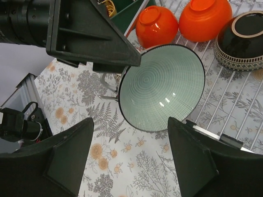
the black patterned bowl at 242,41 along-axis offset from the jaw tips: 0.163 m.
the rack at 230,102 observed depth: 0.330 m.
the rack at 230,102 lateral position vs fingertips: 0.204 m to the right.
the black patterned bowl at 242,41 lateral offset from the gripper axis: 0.183 m to the right.
